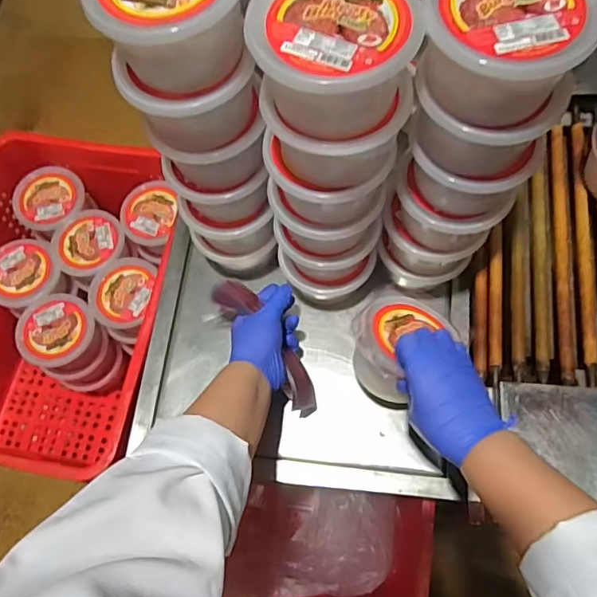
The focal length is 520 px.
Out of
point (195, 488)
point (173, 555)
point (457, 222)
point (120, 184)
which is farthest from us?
point (120, 184)

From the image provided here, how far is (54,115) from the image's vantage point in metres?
1.764

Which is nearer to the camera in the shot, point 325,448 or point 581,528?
point 581,528

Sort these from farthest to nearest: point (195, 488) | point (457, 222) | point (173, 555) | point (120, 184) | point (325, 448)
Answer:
point (120, 184) → point (325, 448) → point (457, 222) → point (195, 488) → point (173, 555)

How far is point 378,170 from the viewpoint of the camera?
461 mm

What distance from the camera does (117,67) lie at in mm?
444

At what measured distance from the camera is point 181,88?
0.421 meters

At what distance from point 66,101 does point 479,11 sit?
171.6 centimetres

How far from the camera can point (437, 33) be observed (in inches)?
14.10

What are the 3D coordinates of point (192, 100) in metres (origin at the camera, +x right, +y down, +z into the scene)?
(-0.084, -0.156, 0.434)

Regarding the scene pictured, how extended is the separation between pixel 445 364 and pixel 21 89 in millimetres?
1728

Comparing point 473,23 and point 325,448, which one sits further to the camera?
point 325,448

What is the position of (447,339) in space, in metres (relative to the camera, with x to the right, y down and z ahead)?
(0.149, 0.043, 0.513)

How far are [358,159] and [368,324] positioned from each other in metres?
0.182

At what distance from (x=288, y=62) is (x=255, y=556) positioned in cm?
61.2

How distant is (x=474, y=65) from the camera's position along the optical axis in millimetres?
353

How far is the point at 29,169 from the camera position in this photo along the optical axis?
0.904m

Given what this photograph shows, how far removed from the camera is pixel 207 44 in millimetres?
402

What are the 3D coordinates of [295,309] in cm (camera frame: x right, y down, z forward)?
(-0.3, 1.8, 68.6)

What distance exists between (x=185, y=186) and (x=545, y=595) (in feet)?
1.604

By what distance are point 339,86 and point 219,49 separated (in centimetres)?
11.3

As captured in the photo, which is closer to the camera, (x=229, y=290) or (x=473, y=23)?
(x=473, y=23)

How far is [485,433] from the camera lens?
1.454 feet
